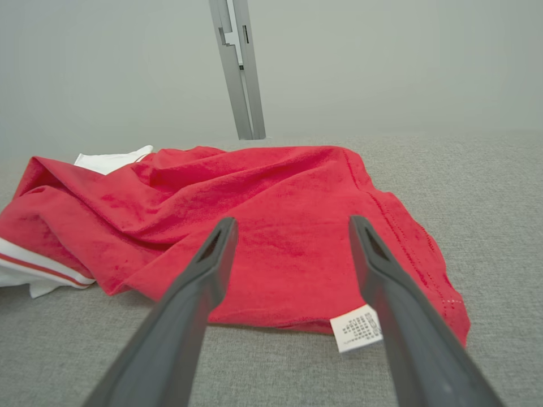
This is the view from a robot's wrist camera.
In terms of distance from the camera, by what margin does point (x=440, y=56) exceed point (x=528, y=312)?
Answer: 412 millimeters
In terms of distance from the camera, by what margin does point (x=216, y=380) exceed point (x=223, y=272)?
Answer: 71 millimeters
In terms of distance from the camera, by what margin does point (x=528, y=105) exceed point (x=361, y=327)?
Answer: 466 millimeters
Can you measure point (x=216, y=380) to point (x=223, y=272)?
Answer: 109 millimeters
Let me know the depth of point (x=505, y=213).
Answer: 236 millimeters
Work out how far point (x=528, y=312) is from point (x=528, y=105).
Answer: 688 millimeters
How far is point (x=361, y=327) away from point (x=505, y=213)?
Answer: 194 millimeters
